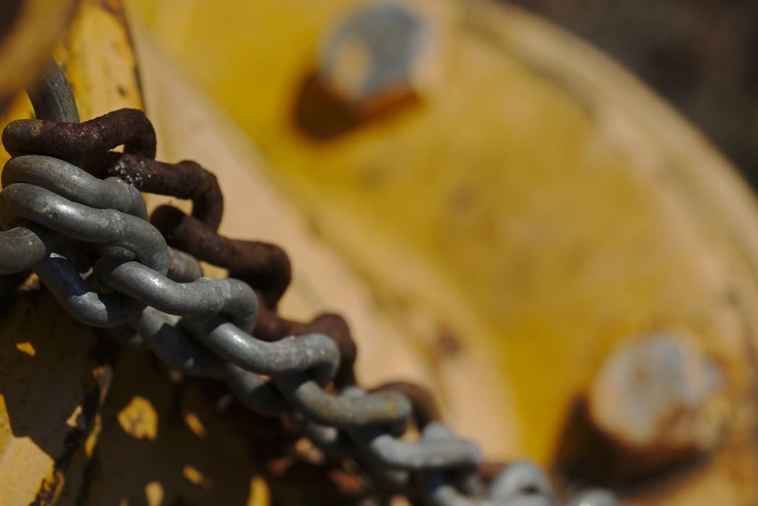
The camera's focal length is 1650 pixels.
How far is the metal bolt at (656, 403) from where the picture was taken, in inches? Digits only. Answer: 10.8
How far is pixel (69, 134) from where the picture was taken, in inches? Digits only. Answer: 7.3
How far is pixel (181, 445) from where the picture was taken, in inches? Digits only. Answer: 8.6
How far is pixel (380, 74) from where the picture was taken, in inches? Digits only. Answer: 12.8
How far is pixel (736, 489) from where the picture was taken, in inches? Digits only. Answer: 11.0
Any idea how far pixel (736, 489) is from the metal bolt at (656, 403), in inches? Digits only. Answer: 0.8
